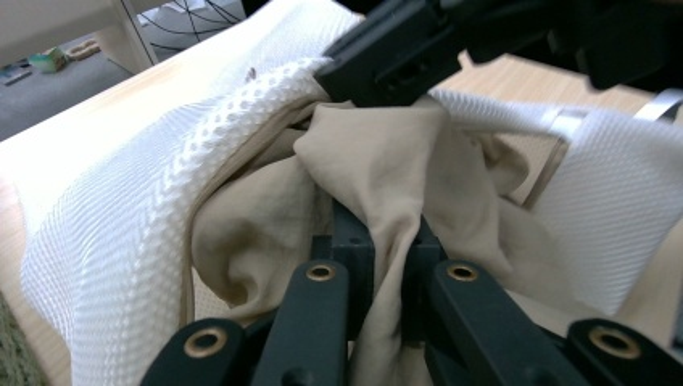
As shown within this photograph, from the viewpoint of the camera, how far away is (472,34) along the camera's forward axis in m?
0.117

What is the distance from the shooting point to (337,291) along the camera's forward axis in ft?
0.212

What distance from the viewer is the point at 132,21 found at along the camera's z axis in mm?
1408

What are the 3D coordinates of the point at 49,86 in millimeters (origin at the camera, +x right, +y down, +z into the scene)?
(-1421, -520, 1692)

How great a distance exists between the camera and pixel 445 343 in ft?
0.221

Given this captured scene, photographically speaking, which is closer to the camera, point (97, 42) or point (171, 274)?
point (171, 274)

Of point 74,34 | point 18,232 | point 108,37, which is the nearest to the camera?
point 18,232

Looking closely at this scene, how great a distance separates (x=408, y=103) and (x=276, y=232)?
5.3cm

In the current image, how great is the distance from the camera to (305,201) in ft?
0.304

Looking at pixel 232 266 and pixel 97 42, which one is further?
pixel 97 42

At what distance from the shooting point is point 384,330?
2.85 inches

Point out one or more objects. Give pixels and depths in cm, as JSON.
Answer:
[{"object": "beige fabric", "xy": [387, 242], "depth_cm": 8.0}]

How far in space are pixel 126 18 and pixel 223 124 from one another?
1695mm

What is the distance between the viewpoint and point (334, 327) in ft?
0.185

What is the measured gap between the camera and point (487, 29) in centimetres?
11.5

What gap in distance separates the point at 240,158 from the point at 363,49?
0.044m

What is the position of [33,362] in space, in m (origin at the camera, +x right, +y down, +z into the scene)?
(-0.193, 0.107, 0.218)
